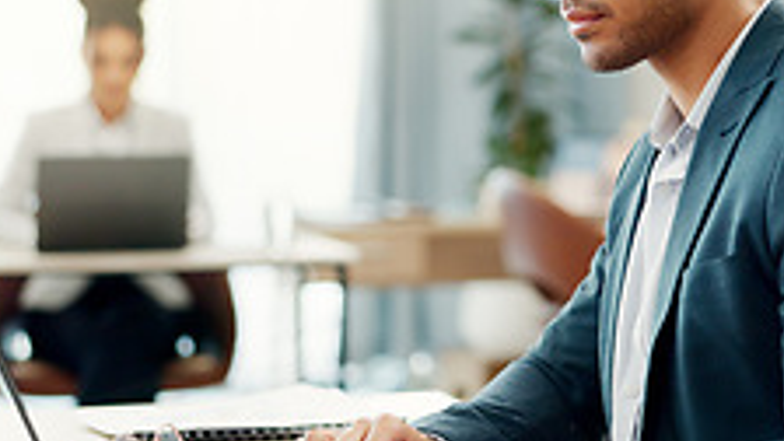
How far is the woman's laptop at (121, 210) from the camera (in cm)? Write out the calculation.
Opposite edges: (33, 201), (190, 201)
Physical size ~ 34.9 cm
Size in pixels = 190 - 33 = 157 px
Focal length ~ 1780 px
Depth = focal length * physical size / size in pixels = 1780 * 34.9 / 157 = 395.7 cm
